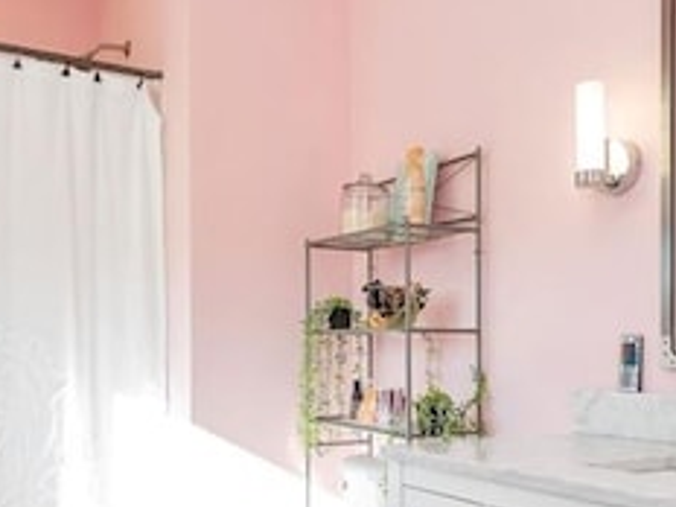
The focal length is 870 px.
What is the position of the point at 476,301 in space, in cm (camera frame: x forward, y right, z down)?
(242, 39, 14)

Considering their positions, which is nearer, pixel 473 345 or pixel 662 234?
pixel 662 234

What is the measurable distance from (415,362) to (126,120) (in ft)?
3.98

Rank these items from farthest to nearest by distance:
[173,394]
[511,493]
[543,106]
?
[173,394], [543,106], [511,493]

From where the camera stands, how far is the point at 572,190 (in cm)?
214

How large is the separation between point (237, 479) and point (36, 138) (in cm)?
121

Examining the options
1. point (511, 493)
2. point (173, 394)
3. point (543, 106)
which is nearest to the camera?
point (511, 493)

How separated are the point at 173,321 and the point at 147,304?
10 centimetres

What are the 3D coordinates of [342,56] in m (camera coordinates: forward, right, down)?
(3.09, 0.02, -0.65)

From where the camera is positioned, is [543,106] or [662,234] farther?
[543,106]

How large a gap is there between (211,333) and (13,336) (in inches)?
22.8

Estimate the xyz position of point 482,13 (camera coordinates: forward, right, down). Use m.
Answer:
(2.50, 0.41, -0.65)

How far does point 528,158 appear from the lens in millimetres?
2283

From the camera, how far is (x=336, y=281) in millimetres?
2962

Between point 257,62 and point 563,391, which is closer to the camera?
point 563,391

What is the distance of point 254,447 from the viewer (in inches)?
108

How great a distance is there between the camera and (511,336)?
2.29 m

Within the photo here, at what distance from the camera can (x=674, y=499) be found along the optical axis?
1.12 meters

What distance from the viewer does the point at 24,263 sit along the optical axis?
2.68m

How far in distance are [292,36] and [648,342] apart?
165 centimetres

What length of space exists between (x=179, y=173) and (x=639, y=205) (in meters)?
1.48

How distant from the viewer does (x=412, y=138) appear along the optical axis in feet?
8.94

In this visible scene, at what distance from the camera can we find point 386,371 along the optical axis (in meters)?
2.76
